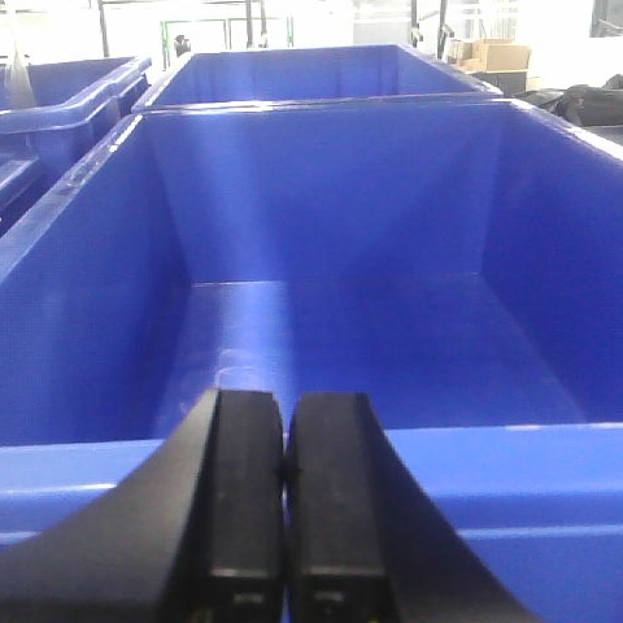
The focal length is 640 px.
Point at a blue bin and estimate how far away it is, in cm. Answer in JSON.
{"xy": [362, 70], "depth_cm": 93.2}
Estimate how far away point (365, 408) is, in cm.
11.4
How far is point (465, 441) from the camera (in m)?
0.150
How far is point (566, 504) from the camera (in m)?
0.136
